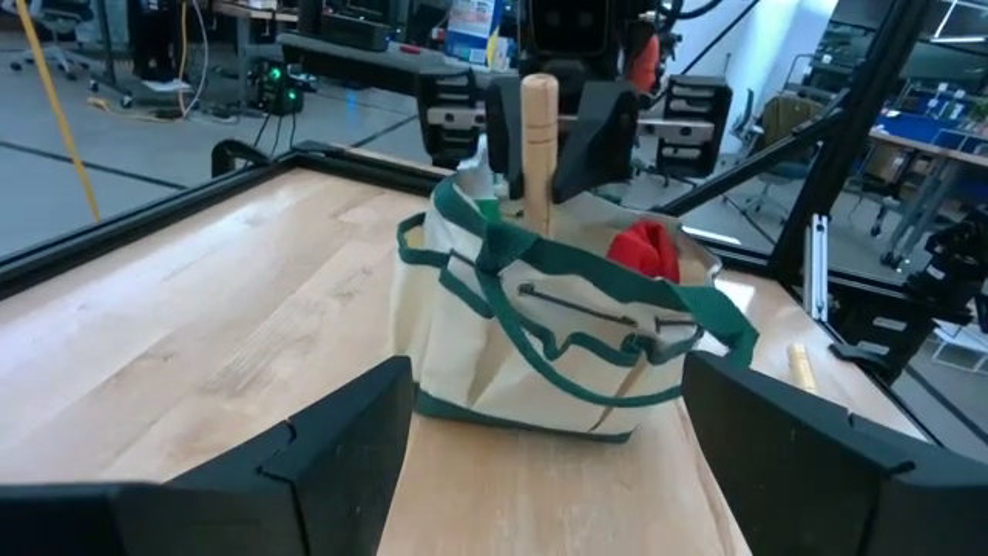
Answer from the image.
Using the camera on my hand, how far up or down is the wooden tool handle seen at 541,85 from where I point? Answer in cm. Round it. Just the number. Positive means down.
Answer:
-6
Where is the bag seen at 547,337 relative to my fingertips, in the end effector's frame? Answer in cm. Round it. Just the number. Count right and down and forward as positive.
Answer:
(1, 6, 13)
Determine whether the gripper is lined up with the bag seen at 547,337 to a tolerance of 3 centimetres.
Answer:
Nope
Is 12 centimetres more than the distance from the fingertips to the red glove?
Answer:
Nope
